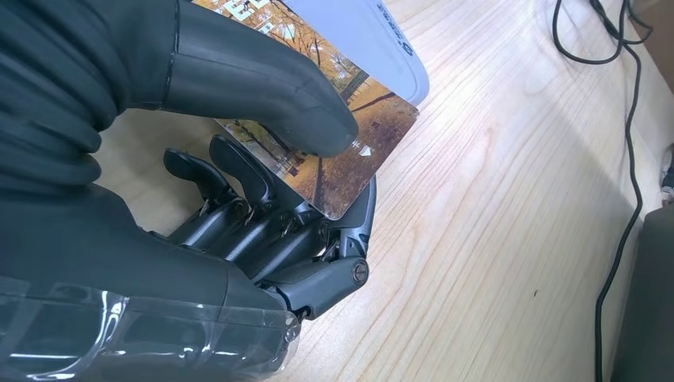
<question>Measure how far the point at (191, 134) and the point at (166, 201) are from each other. Answer in cm. Just the number.</question>
<answer>3.7</answer>
<question>How much distance separates the camera from the point at (119, 139) in cm? Just the number.</question>
<answer>16.1</answer>
<question>So how far away from us is the point at (156, 206) in this picture in cm? Just the number.</question>
<answer>16.3</answer>
<question>At what distance from the camera does the point at (134, 160) appear in cm? Just the number.</question>
<answer>16.3</answer>
<question>depth of the point at (166, 201)
Answer in cm. Just the number.</question>
<answer>16.6</answer>
<question>How far into the scene is the point at (172, 216), counting from the camera in cm? Just the number.</question>
<answer>16.6</answer>
